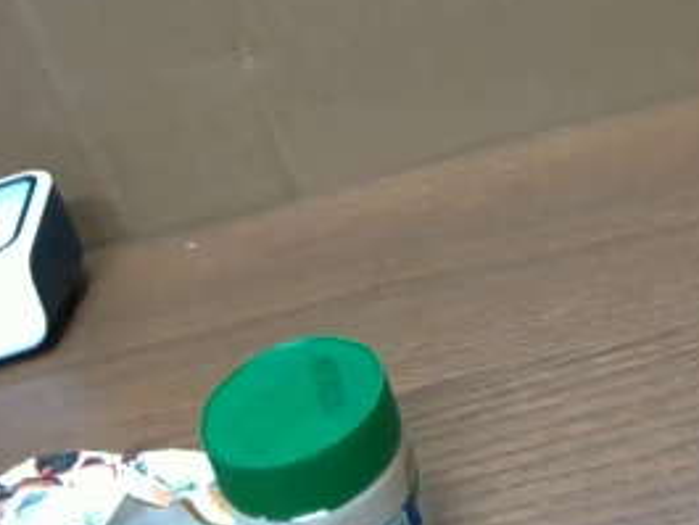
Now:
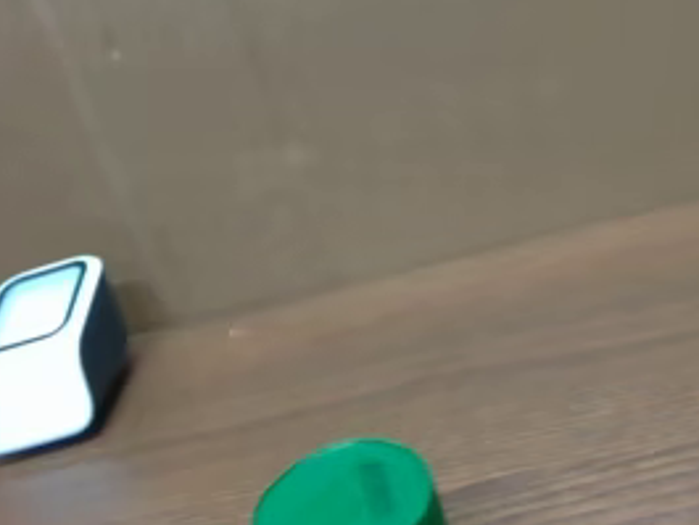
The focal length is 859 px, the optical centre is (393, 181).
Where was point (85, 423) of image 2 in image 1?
[40, 337]
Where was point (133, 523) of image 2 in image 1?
[90, 433]
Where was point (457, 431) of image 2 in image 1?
[415, 334]
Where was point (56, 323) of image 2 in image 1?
[6, 238]
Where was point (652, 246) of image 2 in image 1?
[613, 150]
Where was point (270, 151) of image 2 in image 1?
[223, 59]
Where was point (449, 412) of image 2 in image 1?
[408, 316]
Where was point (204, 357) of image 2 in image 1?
[161, 270]
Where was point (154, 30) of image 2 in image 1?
out of view
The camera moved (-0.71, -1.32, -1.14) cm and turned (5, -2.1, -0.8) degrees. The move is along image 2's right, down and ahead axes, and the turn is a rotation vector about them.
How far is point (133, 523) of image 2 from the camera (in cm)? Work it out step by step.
In image 1: (90, 433)
Lens distortion: small
Corrected for the turn = (90, 433) rotated by (-5, 2.1, 0.8) degrees = (113, 509)
Parallax in x = 113 - 133 = -20 px
Pixels from centre = 113 - 393 = -280 px
Depth = (focal length * move right - pixels from centre * move ahead) / parallax = (859 * (-0.71) - (-280) * (-1.14)) / (-20) = (-609.89 - 319.2) / (-20) = -929.09 / (-20) = 46.5 cm
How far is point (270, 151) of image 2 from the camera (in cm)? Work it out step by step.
In image 1: (223, 59)
Lens distortion: small
Corrected for the turn = (223, 59) rotated by (-5, 2.1, 0.8) degrees = (258, 133)
Parallax in y = 133 - 151 = -18 px
Pixels from centre = 133 - 181 = -48 px
Depth = (focal length * move down - pixels from centre * move ahead) / parallax = (859 * (-1.32) - (-48) * (-1.14)) / (-18) = (-1133.88 - 54.72) / (-18) = -1188.6 / (-18) = 66.0 cm
